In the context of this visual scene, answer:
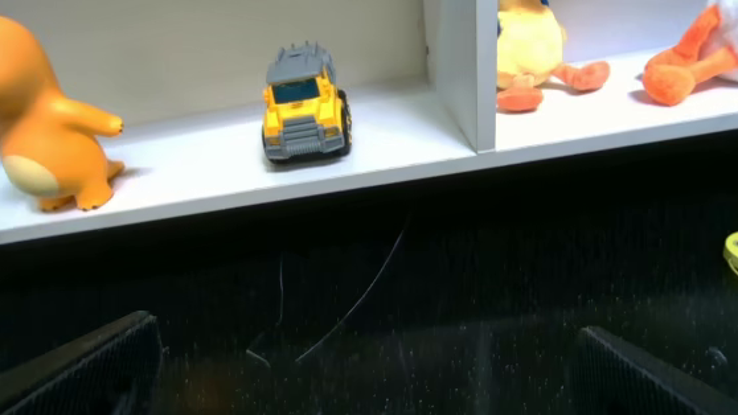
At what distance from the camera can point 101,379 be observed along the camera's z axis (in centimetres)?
7.4

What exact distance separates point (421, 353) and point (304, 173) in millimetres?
145

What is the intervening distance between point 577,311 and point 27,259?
533mm

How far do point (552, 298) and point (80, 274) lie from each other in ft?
1.39

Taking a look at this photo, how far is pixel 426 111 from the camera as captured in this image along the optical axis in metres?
0.36

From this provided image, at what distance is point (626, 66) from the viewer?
0.38 metres

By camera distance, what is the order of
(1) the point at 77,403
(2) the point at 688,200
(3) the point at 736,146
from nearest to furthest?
(1) the point at 77,403
(2) the point at 688,200
(3) the point at 736,146

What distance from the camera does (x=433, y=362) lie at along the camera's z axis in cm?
26.9

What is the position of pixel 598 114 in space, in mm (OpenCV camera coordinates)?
(160, -65, 310)

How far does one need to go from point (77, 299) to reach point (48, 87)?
0.20m

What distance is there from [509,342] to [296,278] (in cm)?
17.1

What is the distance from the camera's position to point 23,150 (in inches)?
10.72

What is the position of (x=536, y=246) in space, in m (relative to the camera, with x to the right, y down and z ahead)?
(0.132, 0.031, 0.346)

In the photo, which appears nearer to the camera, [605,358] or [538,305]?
[605,358]

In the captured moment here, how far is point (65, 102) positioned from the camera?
282 mm

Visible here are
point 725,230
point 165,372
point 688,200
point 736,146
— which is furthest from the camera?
point 736,146

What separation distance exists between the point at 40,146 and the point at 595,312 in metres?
0.39

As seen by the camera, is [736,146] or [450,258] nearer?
[450,258]

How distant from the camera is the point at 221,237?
42.0 centimetres

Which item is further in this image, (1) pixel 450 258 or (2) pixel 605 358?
(1) pixel 450 258

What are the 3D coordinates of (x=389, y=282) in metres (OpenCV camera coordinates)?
(0.015, 0.058, 0.334)

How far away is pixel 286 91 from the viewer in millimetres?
291

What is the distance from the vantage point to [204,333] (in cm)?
31.4
